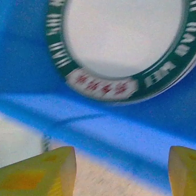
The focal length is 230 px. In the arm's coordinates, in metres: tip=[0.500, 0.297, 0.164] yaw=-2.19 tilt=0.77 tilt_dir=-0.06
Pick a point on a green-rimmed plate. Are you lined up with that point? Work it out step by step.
Green-rimmed plate: pixel (126, 19)
Spot straight below the gripper: (188, 132)
Offset right in the image ≈ -0.053 m
Offset up in the image ≈ 0.116 m
Image right, in the arm's axes = (cos(yaw), sin(yaw)) = (cos(-2.19), sin(-2.19)) = (-0.580, -0.814)
Image up, in the arm's axes = (-sin(yaw), cos(yaw)) = (0.814, -0.580)
Move = offset right * image right + offset up * image up = -0.053 * (-0.580, -0.814) + 0.116 * (0.814, -0.580) = (0.125, -0.024) m
Target = tip + move = (0.500, 0.297) + (0.125, -0.024) = (0.625, 0.273) m
Distance to move = sqrt(0.125^2 + (-0.024)^2) = 0.127 m
Lined up (within 0.02 m)? 0.127 >= 0.02, so no
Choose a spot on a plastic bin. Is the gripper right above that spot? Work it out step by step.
Plastic bin: pixel (106, 124)
Spot straight below the gripper: (188, 132)
Offset right in the image ≈ -0.067 m
Offset up in the image ≈ 0.008 m
Image right, in the arm's axes = (cos(yaw), sin(yaw)) = (cos(-2.19), sin(-2.19)) = (-0.580, -0.814)
Image up, in the arm's axes = (-sin(yaw), cos(yaw)) = (0.814, -0.580)
Move = offset right * image right + offset up * image up = -0.067 * (-0.580, -0.814) + 0.008 * (0.814, -0.580) = (0.045, 0.050) m
Target = tip + move = (0.500, 0.297) + (0.045, 0.050) = (0.545, 0.347) m
Distance to move = sqrt(0.045^2 + 0.050^2) = 0.067 m
Lined up (within 0.02 m)? 0.067 >= 0.02, so no
